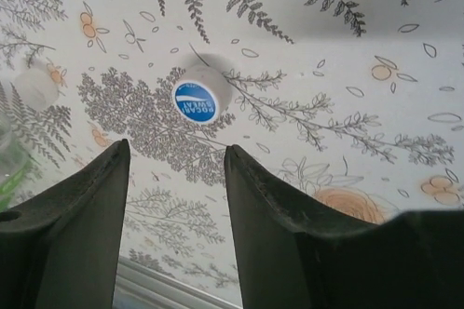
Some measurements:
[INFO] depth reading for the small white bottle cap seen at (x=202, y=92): 7.5 inches
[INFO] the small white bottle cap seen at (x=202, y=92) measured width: 1.1 inches
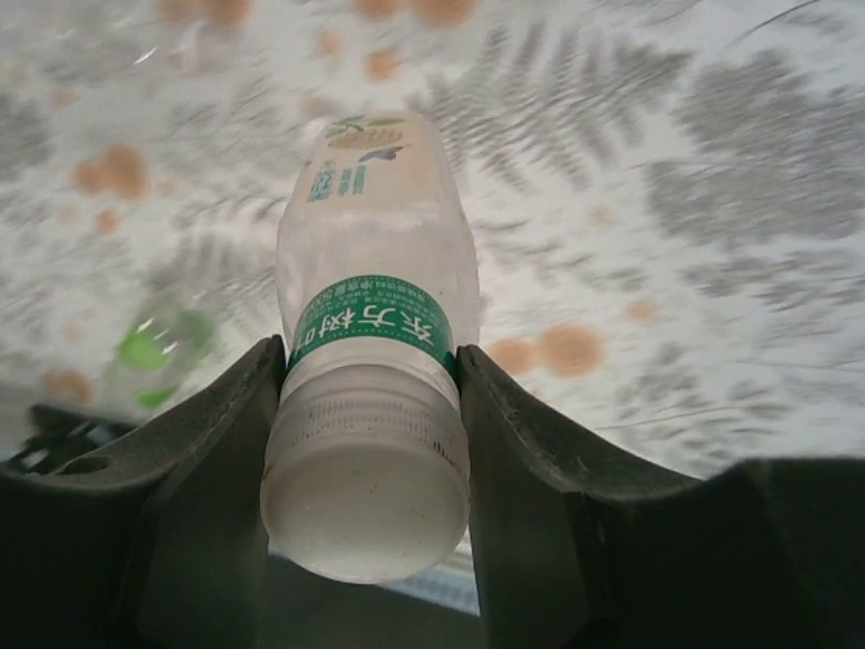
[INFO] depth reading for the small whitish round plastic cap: 4.4 inches
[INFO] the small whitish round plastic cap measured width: 1.5 inches
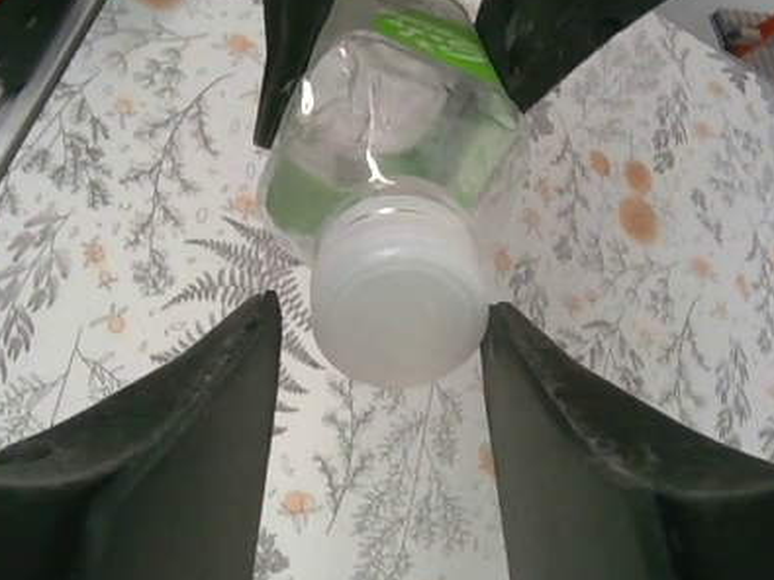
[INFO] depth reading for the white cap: 5.3 inches
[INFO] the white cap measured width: 1.2 inches
